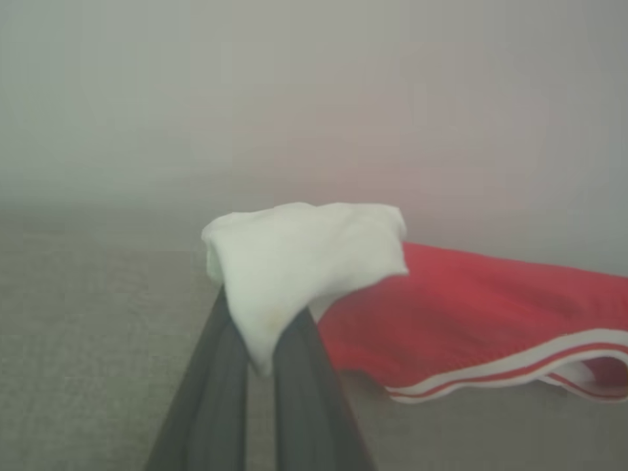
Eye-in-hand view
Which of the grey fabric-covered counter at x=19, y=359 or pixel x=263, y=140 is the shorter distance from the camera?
The grey fabric-covered counter at x=19, y=359
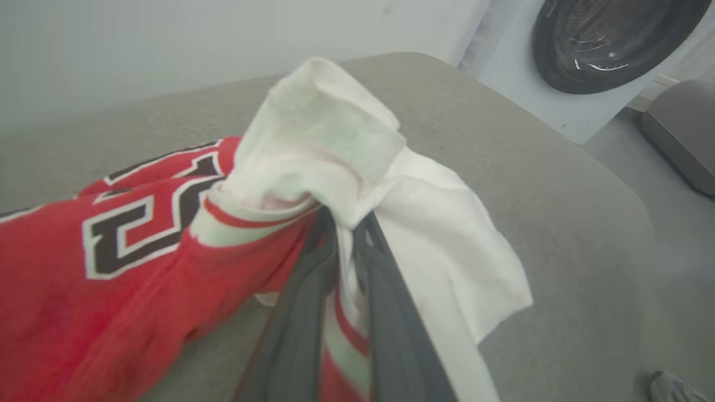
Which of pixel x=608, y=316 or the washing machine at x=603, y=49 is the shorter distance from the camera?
Pixel x=608, y=316
